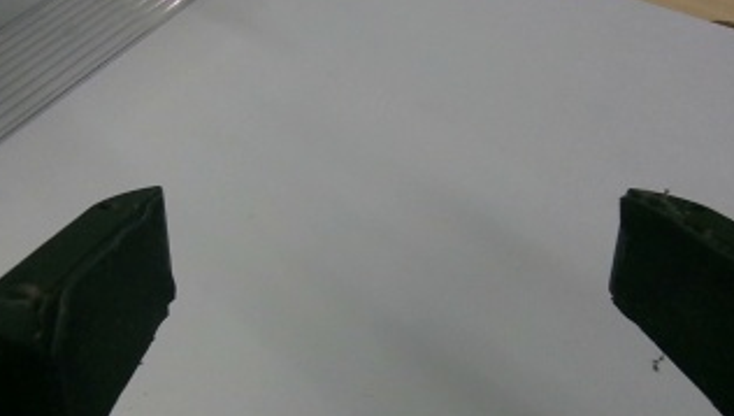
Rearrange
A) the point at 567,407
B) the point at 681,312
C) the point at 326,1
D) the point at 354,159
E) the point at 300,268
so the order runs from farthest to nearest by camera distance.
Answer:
the point at 326,1 → the point at 354,159 → the point at 300,268 → the point at 567,407 → the point at 681,312

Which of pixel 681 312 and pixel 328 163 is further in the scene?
pixel 328 163

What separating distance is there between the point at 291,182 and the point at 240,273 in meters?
0.05

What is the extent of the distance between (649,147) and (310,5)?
0.21 m

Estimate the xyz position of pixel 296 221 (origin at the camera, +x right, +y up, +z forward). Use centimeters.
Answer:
(-3.4, -0.6, 23.9)

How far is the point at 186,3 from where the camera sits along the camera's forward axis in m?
0.32

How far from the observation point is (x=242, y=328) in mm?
215

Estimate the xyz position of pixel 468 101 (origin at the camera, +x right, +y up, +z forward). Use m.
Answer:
(0.053, 0.057, 0.267)

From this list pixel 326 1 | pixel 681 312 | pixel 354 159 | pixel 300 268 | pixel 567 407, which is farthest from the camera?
pixel 326 1

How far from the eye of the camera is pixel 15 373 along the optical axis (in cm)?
6.0

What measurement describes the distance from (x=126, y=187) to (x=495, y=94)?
0.20 m

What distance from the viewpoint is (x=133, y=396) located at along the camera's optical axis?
0.20m

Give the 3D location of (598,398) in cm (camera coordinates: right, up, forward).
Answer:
(8.5, -7.0, 19.5)

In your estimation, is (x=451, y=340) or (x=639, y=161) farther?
(x=639, y=161)

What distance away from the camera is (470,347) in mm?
206

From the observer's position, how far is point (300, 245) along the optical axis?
233 millimetres

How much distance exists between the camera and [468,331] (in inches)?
8.25

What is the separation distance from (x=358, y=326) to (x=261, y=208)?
7.5cm

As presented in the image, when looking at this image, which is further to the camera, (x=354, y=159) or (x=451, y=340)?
(x=354, y=159)

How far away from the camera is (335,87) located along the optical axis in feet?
0.91

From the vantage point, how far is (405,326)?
0.21 metres

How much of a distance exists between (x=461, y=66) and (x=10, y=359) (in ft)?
0.85
